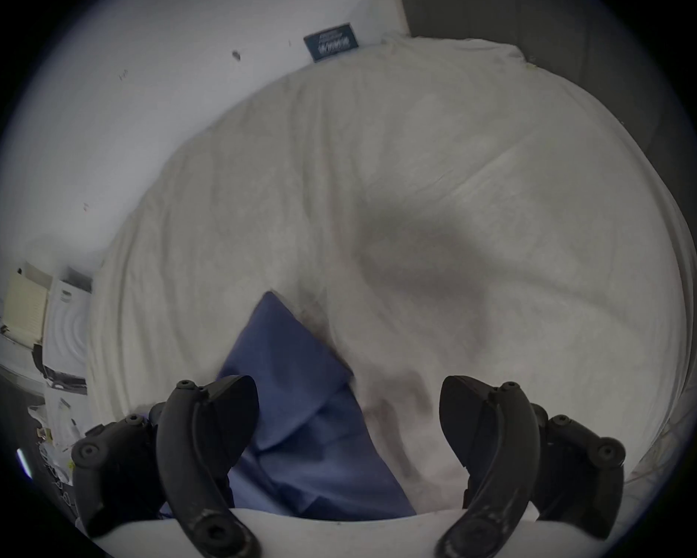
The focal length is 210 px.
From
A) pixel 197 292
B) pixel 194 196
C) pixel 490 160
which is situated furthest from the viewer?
pixel 194 196

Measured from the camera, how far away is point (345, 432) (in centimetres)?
11.4

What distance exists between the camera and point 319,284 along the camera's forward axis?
0.157m

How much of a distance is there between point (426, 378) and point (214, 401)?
0.119 m

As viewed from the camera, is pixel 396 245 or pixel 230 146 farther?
pixel 230 146

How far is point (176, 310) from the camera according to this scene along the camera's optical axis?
210 millimetres

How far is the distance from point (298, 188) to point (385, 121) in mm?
131

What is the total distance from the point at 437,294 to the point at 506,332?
0.185ft

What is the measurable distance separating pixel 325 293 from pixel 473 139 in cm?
20.7

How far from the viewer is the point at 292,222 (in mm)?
187

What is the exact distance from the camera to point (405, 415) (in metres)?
0.116

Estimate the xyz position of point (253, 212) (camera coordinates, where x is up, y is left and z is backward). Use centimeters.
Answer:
(7.4, 10.5, -21.2)

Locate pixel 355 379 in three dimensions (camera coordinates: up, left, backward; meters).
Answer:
(-0.066, -0.005, -0.129)

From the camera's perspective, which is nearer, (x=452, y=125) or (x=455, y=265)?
(x=455, y=265)

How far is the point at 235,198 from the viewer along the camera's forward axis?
237mm

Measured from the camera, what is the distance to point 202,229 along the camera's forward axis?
0.241 meters

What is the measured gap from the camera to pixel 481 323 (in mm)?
120

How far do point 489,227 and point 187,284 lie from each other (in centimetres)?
32.2

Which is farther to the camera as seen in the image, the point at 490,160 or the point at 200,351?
the point at 200,351

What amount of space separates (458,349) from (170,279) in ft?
1.150

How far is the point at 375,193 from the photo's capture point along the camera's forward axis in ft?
0.560

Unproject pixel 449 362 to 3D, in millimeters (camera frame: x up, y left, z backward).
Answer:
(-54, -65, -119)

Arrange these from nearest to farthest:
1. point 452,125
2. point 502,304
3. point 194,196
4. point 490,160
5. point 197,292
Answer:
point 502,304, point 490,160, point 452,125, point 197,292, point 194,196
